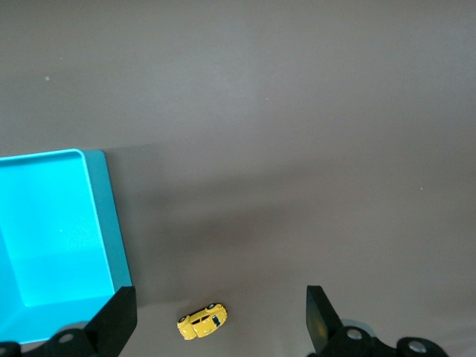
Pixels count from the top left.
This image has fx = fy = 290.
Question: From this vantage point, how far off is the yellow beetle car seen at 202,323? Round it.
Answer: approximately 0.59 m

Question: Can u tell how long the yellow beetle car seen at 202,323 is
Round it.
Answer: approximately 0.11 m

Question: Determine whether the yellow beetle car seen at 202,323 is wider than 0.034 m.
Answer: yes

Question: Checking: how far is the turquoise bin seen at 63,263 from my camera right now? Round it.
Answer: approximately 0.57 m

